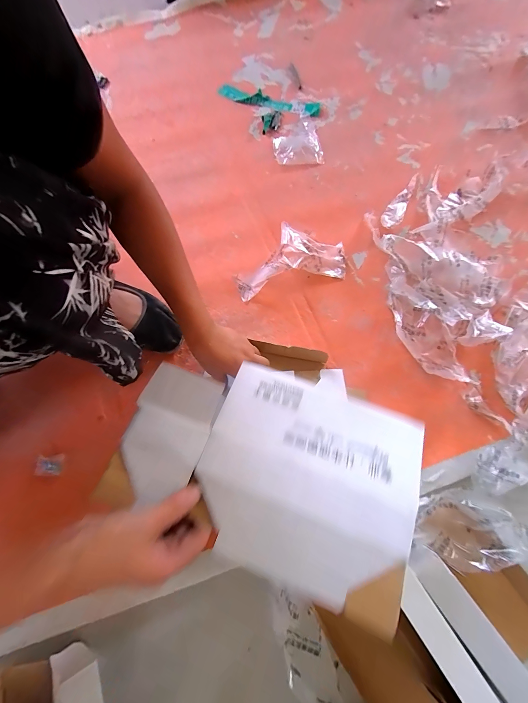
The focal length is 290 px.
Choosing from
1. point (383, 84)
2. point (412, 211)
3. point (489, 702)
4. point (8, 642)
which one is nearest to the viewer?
point (489, 702)

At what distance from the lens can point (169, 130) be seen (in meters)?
0.688

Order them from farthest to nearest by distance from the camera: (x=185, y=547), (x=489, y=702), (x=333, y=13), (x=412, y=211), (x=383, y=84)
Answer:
(x=333, y=13) → (x=383, y=84) → (x=412, y=211) → (x=489, y=702) → (x=185, y=547)

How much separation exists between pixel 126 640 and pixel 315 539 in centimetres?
36.1

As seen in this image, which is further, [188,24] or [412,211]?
[188,24]

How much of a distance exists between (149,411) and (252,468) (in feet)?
0.408

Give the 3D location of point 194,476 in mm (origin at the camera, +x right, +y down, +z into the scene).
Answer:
(-70, 126, 293)

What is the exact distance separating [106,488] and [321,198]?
65.6cm

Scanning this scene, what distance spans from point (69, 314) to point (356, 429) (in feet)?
0.934

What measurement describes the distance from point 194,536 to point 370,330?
1.446 feet

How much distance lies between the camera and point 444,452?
1.620 ft

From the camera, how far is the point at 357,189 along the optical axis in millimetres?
630

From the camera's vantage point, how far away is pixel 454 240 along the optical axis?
0.563m

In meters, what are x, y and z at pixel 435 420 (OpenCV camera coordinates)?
(0.303, 0.122, 0.511)

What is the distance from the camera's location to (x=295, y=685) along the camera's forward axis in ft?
1.258

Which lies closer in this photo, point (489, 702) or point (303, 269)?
point (489, 702)

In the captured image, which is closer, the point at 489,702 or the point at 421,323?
the point at 489,702

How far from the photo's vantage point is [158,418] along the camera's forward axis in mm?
307

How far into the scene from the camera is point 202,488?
0.953ft

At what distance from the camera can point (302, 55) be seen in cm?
80.0

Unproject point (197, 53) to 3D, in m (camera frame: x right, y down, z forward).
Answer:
(-0.179, -0.806, 0.781)

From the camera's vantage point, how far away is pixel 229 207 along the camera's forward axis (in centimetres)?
63.0

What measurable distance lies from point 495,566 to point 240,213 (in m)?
0.750
